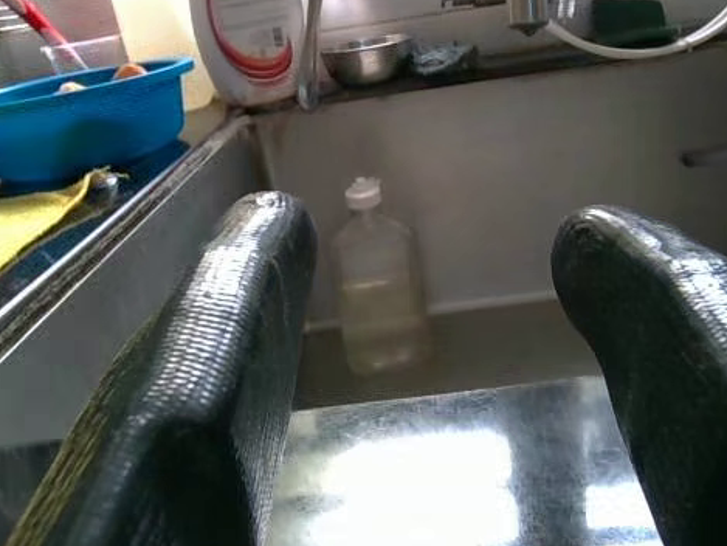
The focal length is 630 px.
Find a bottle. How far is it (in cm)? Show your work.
Position in the image: (382, 303)
Edges: (361, 177), (391, 370)
Size in the image = √((391 − 361)² + (370 − 177)²) = 195 px
True size ≈ 17.1 cm
Depth = focal length × true size / size in the image = 630 × 17.1 / 195 = 55.2 cm
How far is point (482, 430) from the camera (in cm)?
13.1
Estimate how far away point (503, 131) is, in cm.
55.2
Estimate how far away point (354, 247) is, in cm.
51.1
